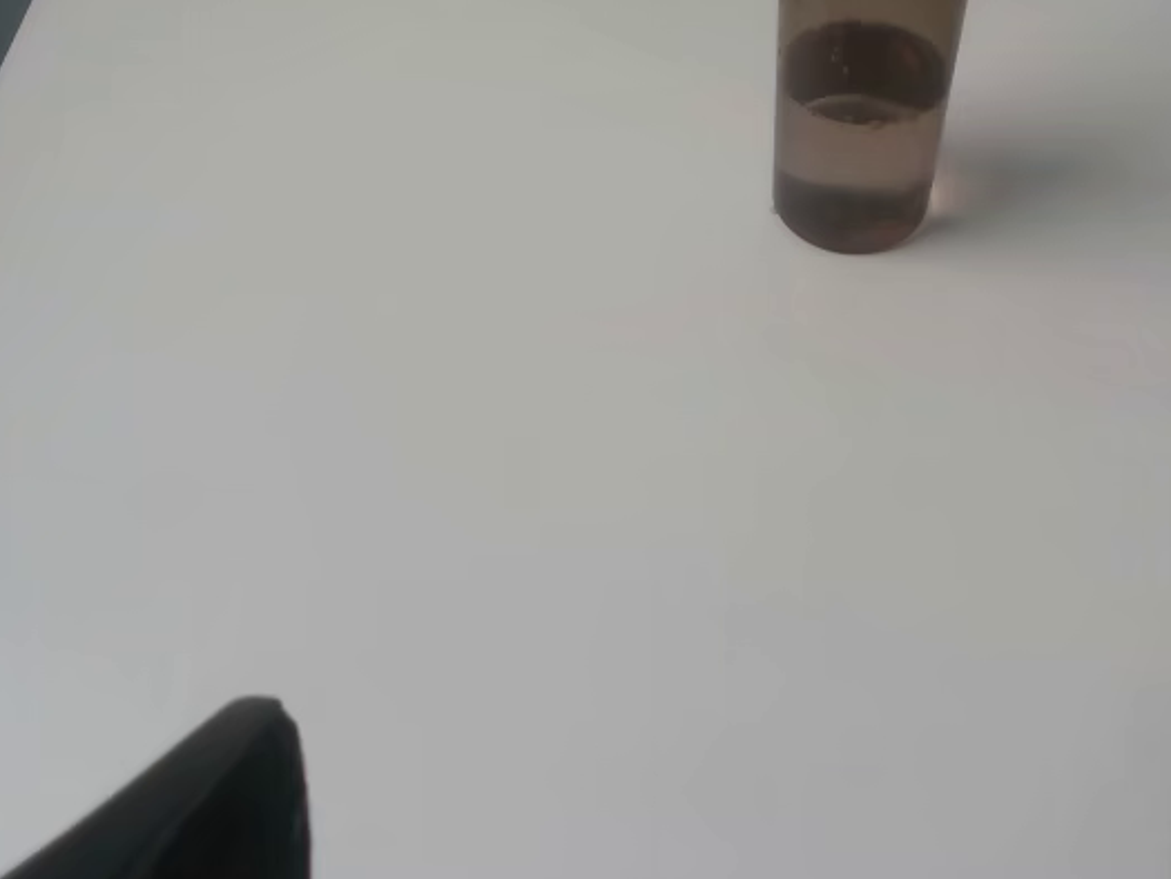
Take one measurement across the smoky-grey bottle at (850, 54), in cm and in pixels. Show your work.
True size ≈ 5.9 cm
Edge pixels: (780, 50), (953, 62)
Apparent size = √((953 - 780)² + (62 - 50)²) = 173 px
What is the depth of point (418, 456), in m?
0.444
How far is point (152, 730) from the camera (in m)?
0.382
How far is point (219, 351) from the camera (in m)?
0.474
